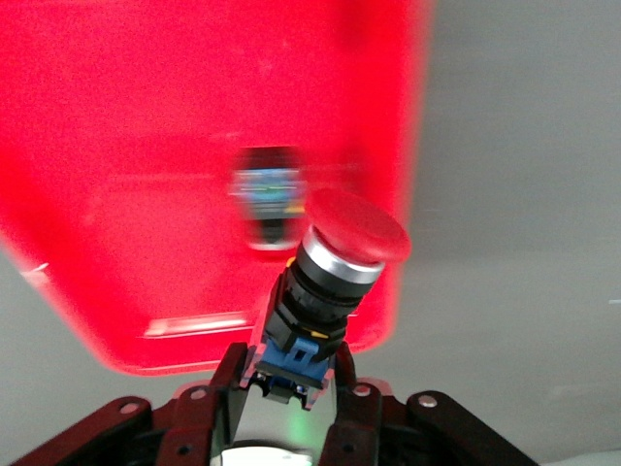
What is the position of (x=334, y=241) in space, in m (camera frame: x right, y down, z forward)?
(0.006, 0.001, 0.115)

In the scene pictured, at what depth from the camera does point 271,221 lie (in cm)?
25.2

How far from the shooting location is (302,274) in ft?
0.403

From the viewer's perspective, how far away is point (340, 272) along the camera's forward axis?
0.114m

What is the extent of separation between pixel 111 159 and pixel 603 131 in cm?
33.7

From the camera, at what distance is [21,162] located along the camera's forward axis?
23.5 cm

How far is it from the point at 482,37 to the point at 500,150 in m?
0.082

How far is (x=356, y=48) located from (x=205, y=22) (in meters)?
0.082

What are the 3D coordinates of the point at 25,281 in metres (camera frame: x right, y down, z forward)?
(-0.234, 0.036, 0.304)

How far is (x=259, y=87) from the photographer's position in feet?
0.725

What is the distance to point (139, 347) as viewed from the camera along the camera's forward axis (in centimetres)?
36.0

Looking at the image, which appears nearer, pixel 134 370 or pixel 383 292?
pixel 383 292

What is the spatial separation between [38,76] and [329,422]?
19.94 inches

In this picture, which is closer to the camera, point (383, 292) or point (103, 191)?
point (103, 191)

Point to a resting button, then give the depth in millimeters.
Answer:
(270, 194), 237 millimeters

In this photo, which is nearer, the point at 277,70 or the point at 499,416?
the point at 277,70

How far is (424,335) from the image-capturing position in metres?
0.409

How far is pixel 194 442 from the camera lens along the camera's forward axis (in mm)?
88
